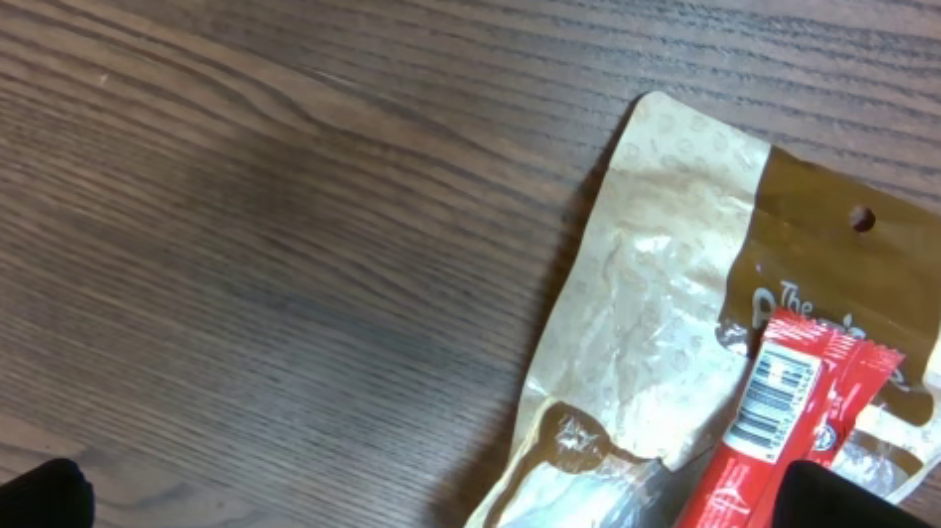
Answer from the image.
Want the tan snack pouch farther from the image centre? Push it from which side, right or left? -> left
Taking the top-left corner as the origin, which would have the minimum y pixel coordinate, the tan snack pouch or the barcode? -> the tan snack pouch
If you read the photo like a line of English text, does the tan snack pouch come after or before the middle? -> after
